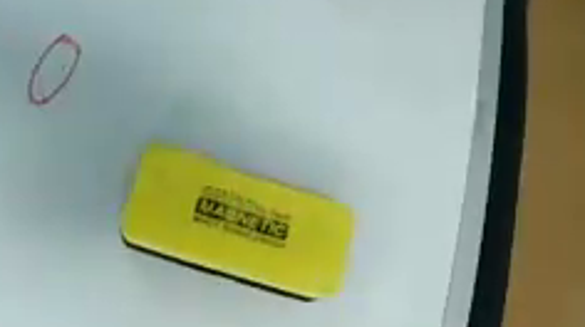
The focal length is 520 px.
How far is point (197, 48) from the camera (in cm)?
29.2
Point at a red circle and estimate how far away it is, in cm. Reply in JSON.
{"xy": [40, 100], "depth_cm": 24.9}
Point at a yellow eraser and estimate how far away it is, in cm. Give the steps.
Location: (197, 211)
Opposite edges: (131, 189), (345, 260)
Size in pixels = √((345 - 131)² + (260 - 189)²) = 225 px
Real size ≈ 10.8 cm
Distance = focal length × real size / size in pixels = 520 × 10.8 / 225 = 25.0 cm
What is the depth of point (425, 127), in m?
0.330
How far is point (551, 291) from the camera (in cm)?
131.8
